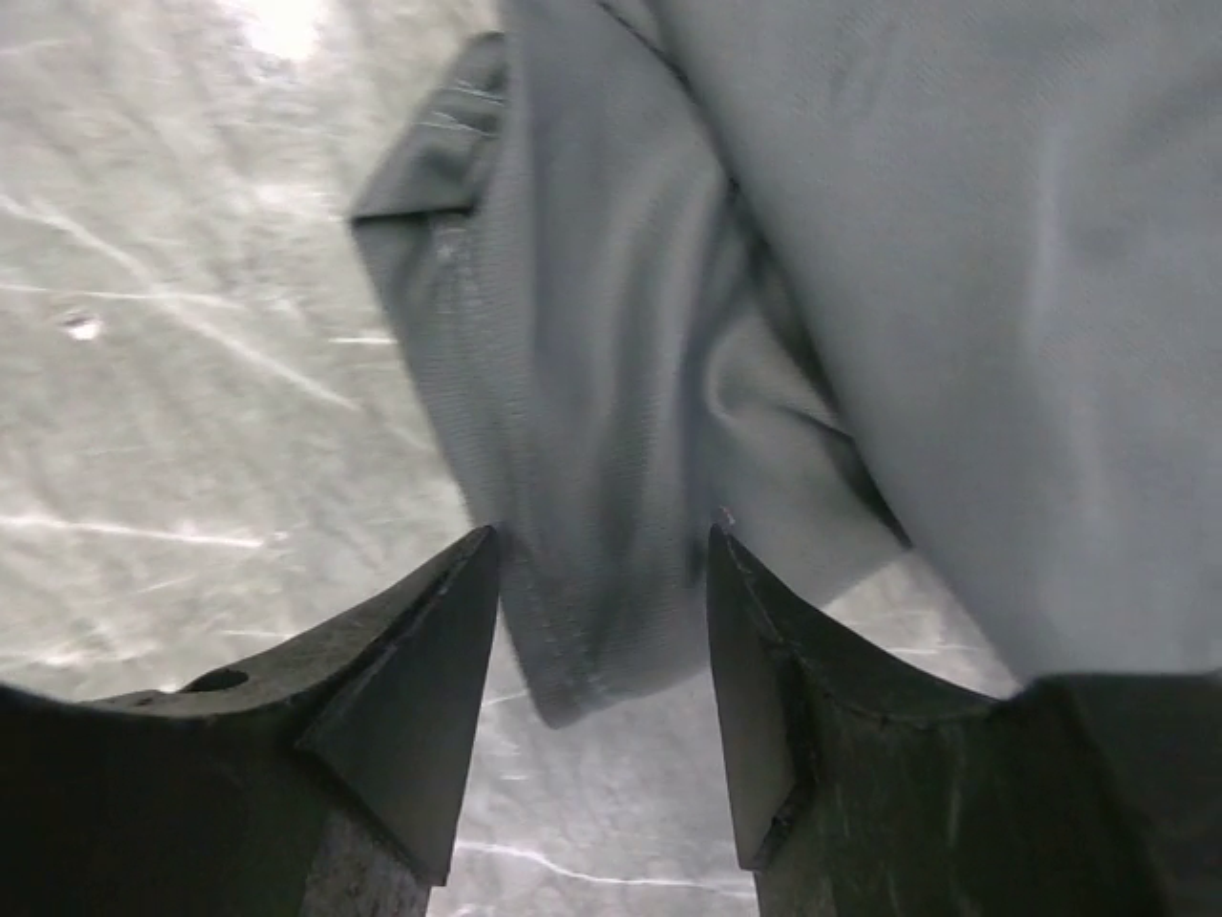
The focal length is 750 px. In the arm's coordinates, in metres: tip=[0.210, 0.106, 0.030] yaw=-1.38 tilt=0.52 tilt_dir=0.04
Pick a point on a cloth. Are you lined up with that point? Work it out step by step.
Cloth: at (846, 281)
Where the gripper would land: (597, 533)
Gap right in the image: about 0.048 m
Gap up in the image: about 0.051 m
Image right, in the arm's axes = (cos(yaw), sin(yaw)) = (cos(-1.38), sin(-1.38)) = (0.190, -0.982)
Image up, in the arm's axes = (-sin(yaw), cos(yaw)) = (0.982, 0.190)
Move = gap right * image right + gap up * image up = 0.048 * (0.190, -0.982) + 0.051 * (0.982, 0.190) = (0.059, -0.037) m
Goal = tip + move = (0.210, 0.106) + (0.059, -0.037) = (0.269, 0.069) m
Length of the move = sqrt(0.059^2 + (-0.037)^2) = 0.070 m
Lined up (within 0.02 m)? 0.070 >= 0.02, so no
